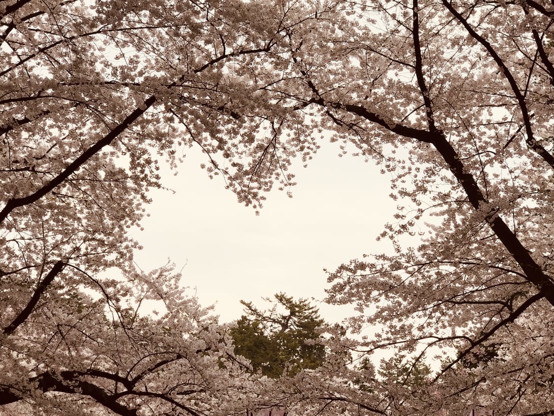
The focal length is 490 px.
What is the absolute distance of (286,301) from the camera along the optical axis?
2745 centimetres

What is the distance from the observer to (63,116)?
5.39 metres

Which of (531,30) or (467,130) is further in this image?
(467,130)

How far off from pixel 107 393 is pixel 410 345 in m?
4.30

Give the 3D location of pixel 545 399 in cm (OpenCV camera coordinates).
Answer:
(371, 264, 658)

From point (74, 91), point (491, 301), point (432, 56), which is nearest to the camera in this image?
point (74, 91)

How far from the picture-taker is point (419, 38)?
581cm

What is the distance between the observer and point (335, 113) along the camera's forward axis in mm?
6671

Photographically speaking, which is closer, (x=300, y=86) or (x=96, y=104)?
(x=96, y=104)

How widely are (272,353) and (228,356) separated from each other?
18228mm

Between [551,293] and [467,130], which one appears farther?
[467,130]

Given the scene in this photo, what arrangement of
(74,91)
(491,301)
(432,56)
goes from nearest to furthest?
(74,91), (491,301), (432,56)

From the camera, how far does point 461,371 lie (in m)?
6.25

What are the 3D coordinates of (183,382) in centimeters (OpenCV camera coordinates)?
(-138, 257, 722)

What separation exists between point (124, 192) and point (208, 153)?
1.86 meters

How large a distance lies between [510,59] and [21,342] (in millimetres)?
8409

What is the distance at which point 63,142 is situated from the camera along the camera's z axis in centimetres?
729

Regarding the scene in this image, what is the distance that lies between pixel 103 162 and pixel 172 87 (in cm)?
292

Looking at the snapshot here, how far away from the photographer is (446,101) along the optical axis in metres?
6.55

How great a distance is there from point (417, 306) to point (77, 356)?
15.2 ft

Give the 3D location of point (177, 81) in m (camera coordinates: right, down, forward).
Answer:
(-0.97, -1.24, 4.79)

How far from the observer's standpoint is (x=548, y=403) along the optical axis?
6.49 meters

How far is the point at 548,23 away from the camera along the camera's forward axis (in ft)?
16.4
